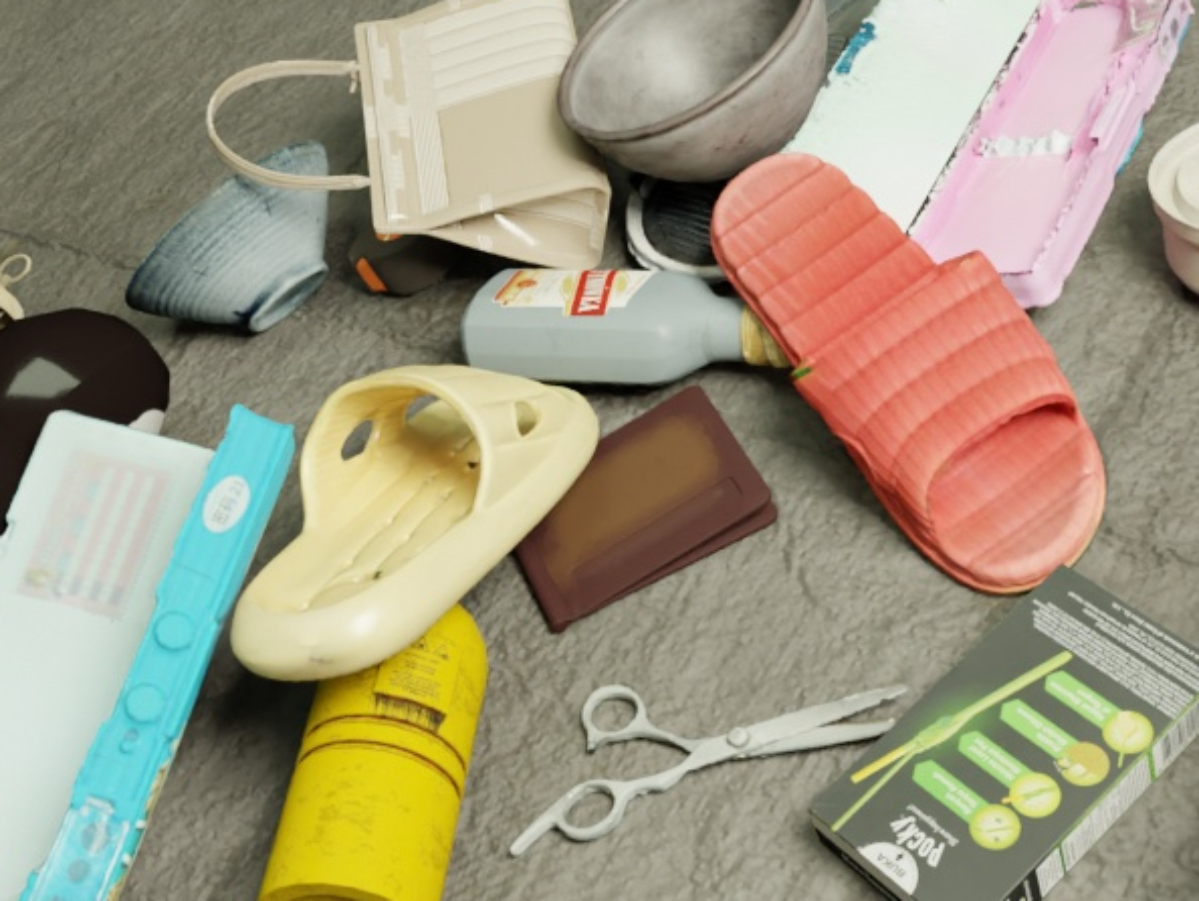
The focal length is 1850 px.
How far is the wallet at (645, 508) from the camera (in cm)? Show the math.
Edges: (517, 566), (745, 451)
Physical size: about 11.9 cm
Size in pixels = sqrt((745 - 517)^2 + (566 - 451)^2) = 255 px
Distance = focal length * physical size / size in pixels = 1850 * 11.9 / 255 = 86.3 cm
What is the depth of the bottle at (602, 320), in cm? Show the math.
Edges: (459, 331), (768, 333)
Physical size: about 15.2 cm
Size in pixels = sqrt((768 - 459)^2 + (333 - 331)^2) = 309 px
Distance = focal length * physical size / size in pixels = 1850 * 15.2 / 309 = 91.0 cm
